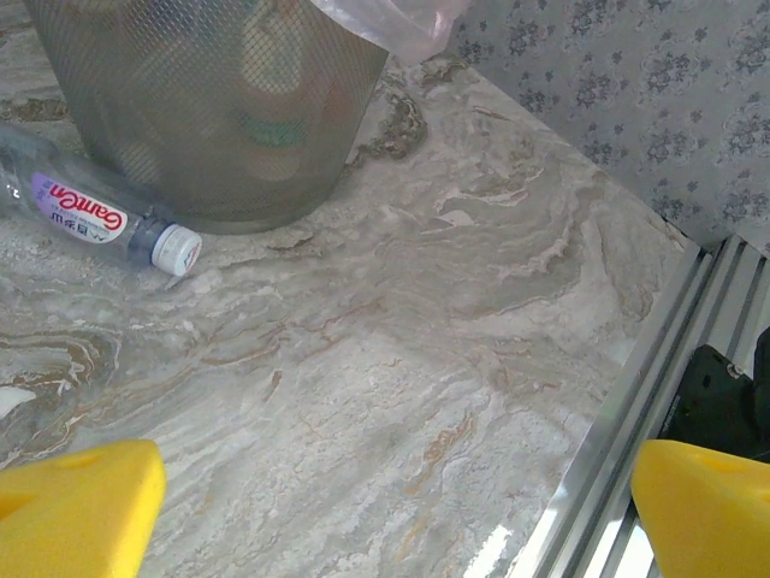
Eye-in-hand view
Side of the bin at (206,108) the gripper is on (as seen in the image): right
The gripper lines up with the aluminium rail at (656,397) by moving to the right.
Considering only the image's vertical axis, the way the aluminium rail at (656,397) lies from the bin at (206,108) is down.
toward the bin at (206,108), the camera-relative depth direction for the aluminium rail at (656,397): closer
